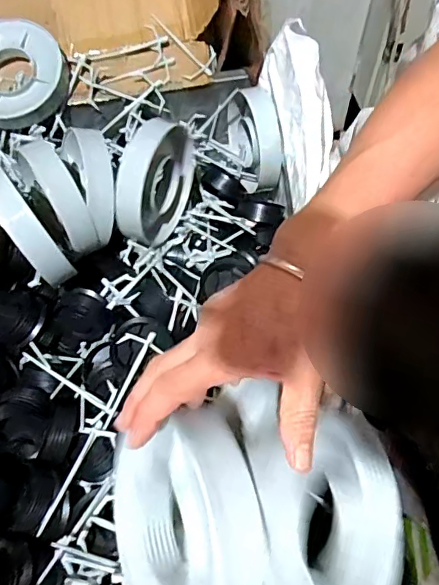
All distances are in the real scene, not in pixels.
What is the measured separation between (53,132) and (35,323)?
314 mm

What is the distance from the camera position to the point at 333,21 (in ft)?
2.44

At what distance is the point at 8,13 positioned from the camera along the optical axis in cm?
76.8

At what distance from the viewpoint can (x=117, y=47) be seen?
77.0 cm

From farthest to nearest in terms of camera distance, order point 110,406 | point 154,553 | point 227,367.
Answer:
point 110,406, point 154,553, point 227,367

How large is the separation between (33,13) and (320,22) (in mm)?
452

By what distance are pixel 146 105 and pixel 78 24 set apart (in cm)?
16.8

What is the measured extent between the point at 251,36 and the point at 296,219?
53.2 centimetres

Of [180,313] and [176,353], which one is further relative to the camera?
[180,313]

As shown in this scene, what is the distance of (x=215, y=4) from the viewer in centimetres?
68.9

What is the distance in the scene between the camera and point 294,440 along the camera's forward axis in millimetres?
280

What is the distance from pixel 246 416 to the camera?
0.40 meters

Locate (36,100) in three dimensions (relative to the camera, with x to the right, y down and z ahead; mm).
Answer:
(-269, -283, 717)

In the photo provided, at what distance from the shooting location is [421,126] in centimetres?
29.4

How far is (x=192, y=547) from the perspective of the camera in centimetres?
30.2

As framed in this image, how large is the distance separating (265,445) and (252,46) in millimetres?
608

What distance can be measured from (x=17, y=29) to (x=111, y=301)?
441mm

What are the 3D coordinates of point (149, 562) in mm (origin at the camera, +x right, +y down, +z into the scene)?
(-49, 189, 347)

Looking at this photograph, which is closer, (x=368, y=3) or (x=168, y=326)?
(x=168, y=326)

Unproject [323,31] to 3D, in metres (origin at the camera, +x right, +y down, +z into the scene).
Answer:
(0.164, -0.412, 0.760)

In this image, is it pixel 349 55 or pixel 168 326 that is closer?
pixel 168 326

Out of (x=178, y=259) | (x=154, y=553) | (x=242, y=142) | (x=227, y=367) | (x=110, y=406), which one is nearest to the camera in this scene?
(x=227, y=367)

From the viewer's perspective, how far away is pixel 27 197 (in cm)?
71.7
